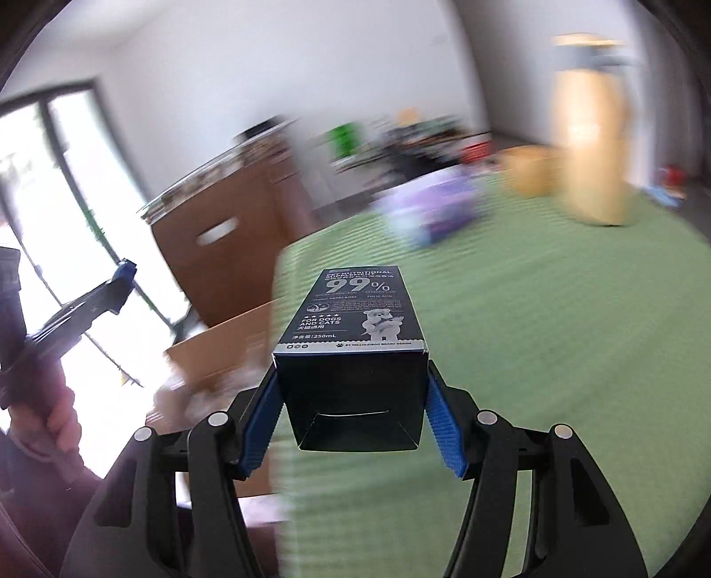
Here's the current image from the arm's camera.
Checking: how far is point (330,237) from my camera right now? [m] 0.50 metres
Checking: how far is point (371,230) from my camera right now? [m] 0.47 metres
Checking: how far is point (289,102) from my camera right now? [m] 1.86 metres
Checking: how far is point (501,144) from my camera right now? [m] 2.80 metres
Checking: how far is point (386,126) from my camera right now? [m] 2.13 metres
Checking: how far is point (408,63) from my camera right now? [m] 1.77 metres
